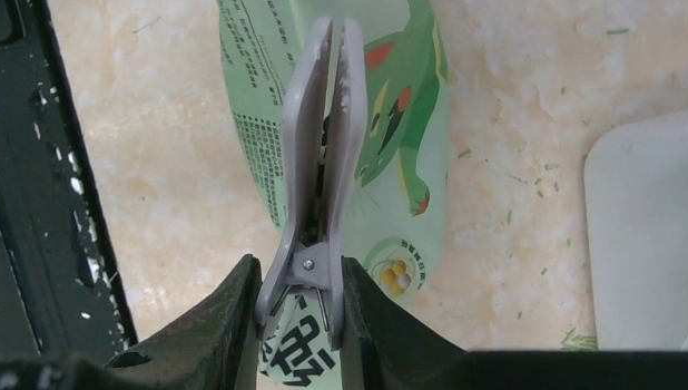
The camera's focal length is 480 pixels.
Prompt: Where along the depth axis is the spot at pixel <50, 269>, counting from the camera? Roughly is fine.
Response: 33 centimetres.

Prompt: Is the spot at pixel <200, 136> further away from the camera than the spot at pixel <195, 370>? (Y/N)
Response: Y.

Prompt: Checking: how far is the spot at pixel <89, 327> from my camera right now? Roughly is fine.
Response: 34 centimetres.

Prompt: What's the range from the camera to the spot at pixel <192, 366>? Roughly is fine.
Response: 7 centimetres.

